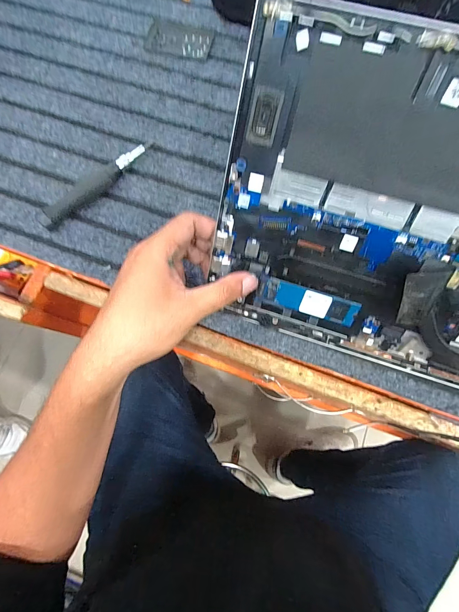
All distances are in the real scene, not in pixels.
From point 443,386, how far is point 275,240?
7.95 inches

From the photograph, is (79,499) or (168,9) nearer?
(79,499)

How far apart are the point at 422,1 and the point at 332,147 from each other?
246mm

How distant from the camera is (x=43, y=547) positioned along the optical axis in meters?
0.25

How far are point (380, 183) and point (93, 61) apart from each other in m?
0.39

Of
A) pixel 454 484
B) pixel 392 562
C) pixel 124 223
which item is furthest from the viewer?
pixel 454 484

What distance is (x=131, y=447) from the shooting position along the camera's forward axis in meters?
0.48

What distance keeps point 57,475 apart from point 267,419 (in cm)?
82.6

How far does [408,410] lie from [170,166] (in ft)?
1.12

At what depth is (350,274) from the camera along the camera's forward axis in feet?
0.77

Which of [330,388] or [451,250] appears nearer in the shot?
[451,250]

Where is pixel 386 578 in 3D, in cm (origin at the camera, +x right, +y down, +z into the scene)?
(22.9, 39.6, 44.4)

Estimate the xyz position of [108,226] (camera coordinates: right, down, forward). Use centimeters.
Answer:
(-12.8, -8.4, 32.3)

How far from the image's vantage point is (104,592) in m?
0.39

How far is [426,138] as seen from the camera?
18.2 centimetres

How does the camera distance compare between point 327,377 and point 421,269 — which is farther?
point 327,377

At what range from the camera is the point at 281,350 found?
287 mm

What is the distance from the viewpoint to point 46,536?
25.3 centimetres

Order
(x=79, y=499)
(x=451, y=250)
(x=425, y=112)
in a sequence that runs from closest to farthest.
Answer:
(x=425, y=112) → (x=451, y=250) → (x=79, y=499)

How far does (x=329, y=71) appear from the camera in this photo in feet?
0.58

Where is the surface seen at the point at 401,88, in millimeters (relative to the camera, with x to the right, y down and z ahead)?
(97, -123, 172)

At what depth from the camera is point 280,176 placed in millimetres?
214

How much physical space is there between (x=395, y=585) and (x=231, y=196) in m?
0.57
